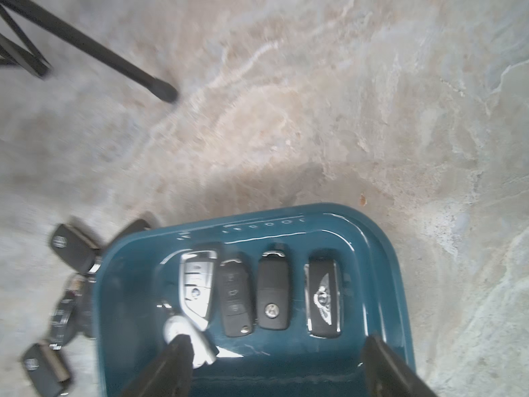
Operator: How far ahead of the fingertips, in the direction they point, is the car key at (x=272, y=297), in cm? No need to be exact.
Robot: About 10cm along the axis.
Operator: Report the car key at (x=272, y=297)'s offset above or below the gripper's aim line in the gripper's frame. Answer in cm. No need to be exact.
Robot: Shift 8cm down.
